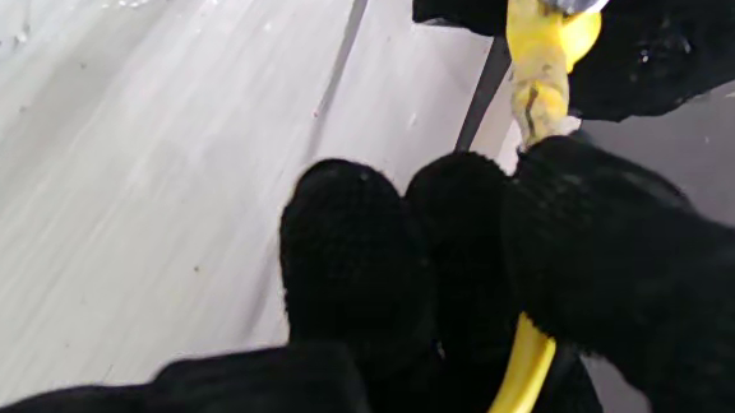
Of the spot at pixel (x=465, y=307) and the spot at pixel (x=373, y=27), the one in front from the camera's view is the spot at pixel (x=465, y=307).
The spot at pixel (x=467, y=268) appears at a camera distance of 10.2 cm.
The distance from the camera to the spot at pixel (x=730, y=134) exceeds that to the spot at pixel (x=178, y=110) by 33.0 cm.
